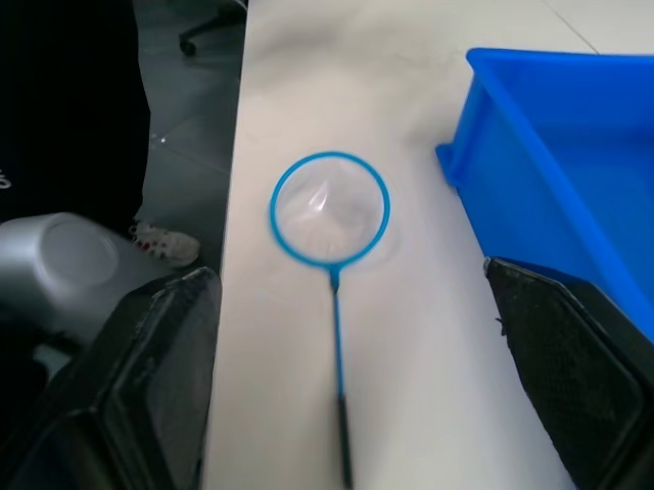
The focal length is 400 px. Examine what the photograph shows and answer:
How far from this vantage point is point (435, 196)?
0.917 feet

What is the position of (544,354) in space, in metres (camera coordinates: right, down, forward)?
(0.041, 0.021, 0.075)

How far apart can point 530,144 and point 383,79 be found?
213mm

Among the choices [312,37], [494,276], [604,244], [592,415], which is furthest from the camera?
[312,37]

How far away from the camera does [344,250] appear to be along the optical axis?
0.811 ft

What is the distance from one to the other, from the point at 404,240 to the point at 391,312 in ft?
0.17

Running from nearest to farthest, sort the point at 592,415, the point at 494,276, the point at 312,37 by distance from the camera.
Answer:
the point at 592,415 → the point at 494,276 → the point at 312,37

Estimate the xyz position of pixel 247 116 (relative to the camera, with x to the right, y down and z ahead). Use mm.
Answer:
(-63, -100, 320)

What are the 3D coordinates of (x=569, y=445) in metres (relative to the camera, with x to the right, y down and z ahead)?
(0.042, 0.035, 0.068)

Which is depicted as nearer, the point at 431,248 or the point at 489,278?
the point at 489,278

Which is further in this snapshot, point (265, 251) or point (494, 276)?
point (265, 251)

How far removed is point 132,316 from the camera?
0.07 m

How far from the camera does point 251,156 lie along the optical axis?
11.46 inches

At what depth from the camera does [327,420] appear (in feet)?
0.61

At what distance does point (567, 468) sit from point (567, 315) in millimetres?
27

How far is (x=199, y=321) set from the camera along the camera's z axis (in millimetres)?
80

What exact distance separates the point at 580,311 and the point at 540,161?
141 millimetres

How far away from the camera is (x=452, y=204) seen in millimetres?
277

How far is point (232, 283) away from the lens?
0.23m

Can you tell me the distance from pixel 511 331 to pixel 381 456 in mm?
119

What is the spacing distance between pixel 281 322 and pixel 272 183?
104mm

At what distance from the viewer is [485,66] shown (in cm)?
23.2

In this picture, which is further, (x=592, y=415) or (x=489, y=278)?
(x=489, y=278)
